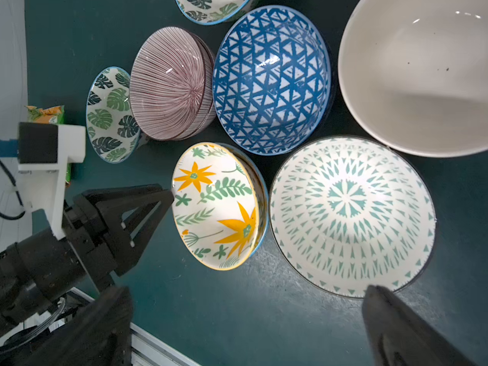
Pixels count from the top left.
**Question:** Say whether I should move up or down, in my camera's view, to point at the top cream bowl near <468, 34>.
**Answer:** To aim directly at the top cream bowl near <468, 34>, the end effector must shift, in its own camera frame, up.

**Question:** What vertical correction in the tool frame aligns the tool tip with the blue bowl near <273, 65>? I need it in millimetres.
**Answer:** The gripper-frame vertical offset from the gripper line to the blue bowl near <273, 65> comes out to 47 millimeters up.

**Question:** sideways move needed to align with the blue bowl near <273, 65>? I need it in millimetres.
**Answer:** Measured sideways from the fingers, the position of the blue bowl near <273, 65> is 34 millimeters to the right.

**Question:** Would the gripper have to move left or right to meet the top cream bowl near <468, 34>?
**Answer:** To bring the tool in line with the top cream bowl near <468, 34>, nudge it right.

